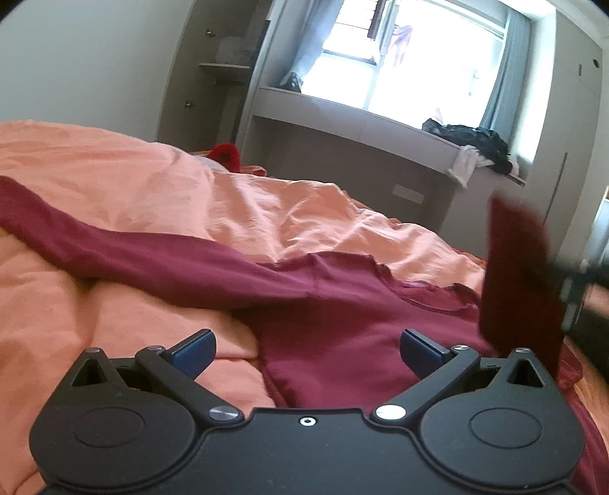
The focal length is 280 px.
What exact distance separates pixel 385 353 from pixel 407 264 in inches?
10.83

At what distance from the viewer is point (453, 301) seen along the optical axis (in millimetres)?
415

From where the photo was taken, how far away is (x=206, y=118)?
1980mm

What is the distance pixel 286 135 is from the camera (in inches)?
86.58

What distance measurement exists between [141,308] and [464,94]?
9.728 feet

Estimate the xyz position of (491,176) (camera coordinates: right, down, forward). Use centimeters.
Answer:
(117.9, -57.6, 151.1)

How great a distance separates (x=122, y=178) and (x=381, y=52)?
234.1 cm

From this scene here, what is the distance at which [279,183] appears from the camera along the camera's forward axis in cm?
71.6

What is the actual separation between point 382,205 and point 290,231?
1.928 m

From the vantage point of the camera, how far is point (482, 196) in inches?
62.05

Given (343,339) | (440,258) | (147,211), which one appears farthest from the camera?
(440,258)

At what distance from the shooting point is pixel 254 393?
182 mm

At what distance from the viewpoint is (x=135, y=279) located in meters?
0.216

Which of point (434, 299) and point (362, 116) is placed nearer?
point (434, 299)

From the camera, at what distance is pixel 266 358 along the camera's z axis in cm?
24.3

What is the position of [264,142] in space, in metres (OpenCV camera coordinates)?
(-0.348, -0.939, 2.017)

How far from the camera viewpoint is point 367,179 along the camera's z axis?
2237 millimetres

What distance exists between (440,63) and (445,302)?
109.69 inches

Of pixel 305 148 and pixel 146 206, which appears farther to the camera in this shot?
pixel 305 148

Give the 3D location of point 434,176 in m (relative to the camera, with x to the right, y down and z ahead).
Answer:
(1.016, -0.728, 2.081)

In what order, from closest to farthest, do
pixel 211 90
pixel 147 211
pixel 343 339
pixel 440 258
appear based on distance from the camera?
pixel 343 339 < pixel 147 211 < pixel 440 258 < pixel 211 90

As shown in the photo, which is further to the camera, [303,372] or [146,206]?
[146,206]

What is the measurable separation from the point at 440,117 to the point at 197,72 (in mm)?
2097
